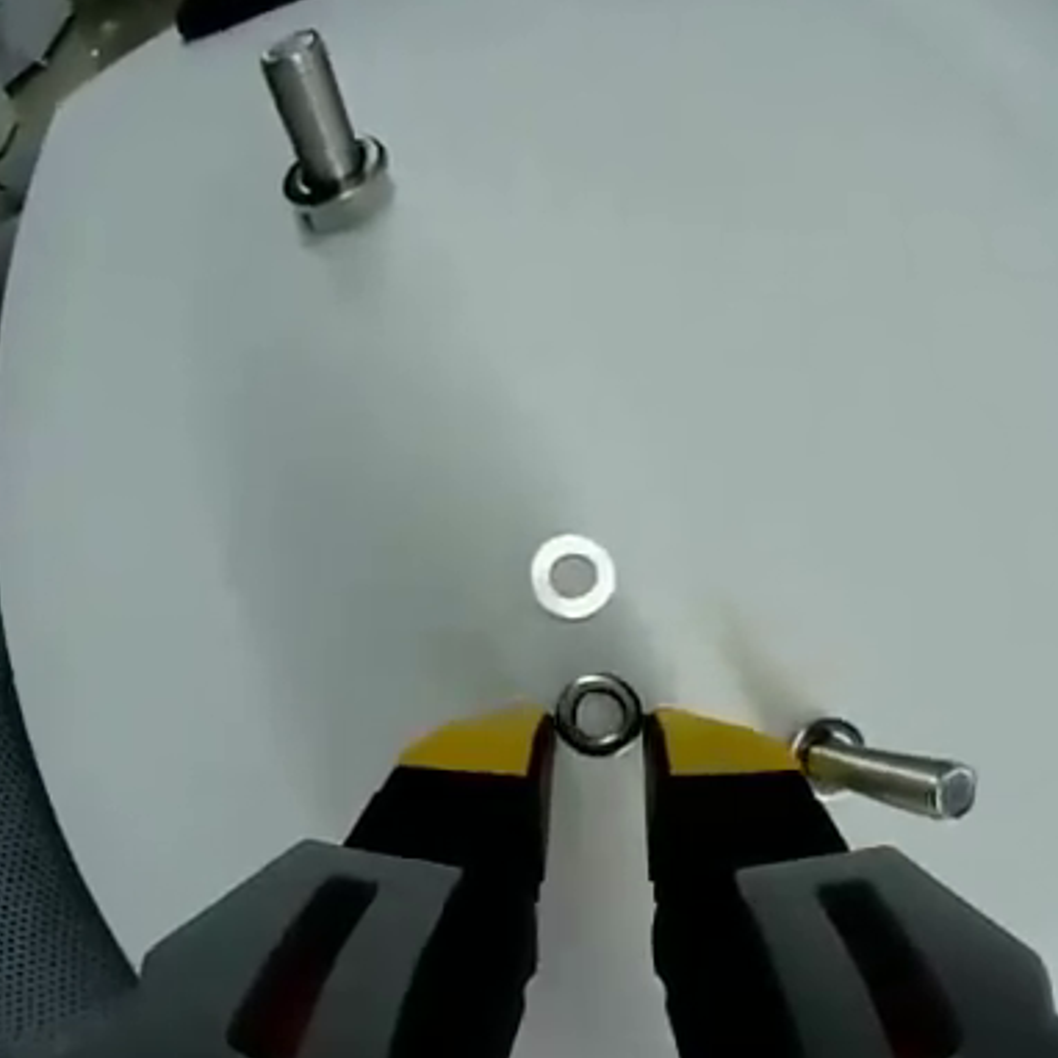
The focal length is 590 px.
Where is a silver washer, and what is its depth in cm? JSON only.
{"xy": [560, 549], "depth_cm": 13.7}
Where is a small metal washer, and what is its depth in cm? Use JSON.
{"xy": [596, 743], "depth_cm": 11.9}
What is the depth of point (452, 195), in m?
0.18
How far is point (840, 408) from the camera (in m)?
0.15
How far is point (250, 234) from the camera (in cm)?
17.7
